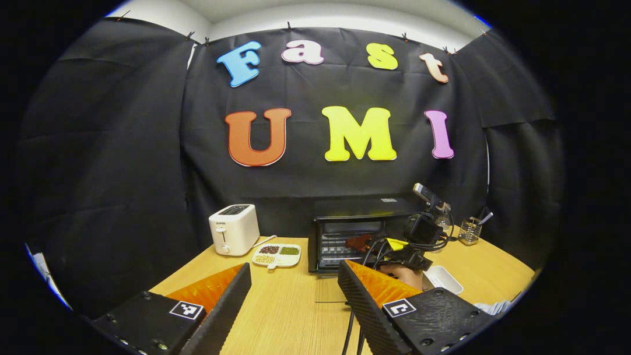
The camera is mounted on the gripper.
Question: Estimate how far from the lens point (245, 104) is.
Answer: In camera coordinates, point (245, 104) has a depth of 76.3 cm.

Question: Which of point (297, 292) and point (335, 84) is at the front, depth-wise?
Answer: Between point (297, 292) and point (335, 84), the lens is nearest to point (297, 292).

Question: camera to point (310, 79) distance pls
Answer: Point (310, 79) has a depth from the camera of 77.8 cm.

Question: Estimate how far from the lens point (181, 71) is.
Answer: Measured from the camera, point (181, 71) is 59.5 cm away.

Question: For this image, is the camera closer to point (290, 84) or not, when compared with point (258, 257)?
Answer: No.

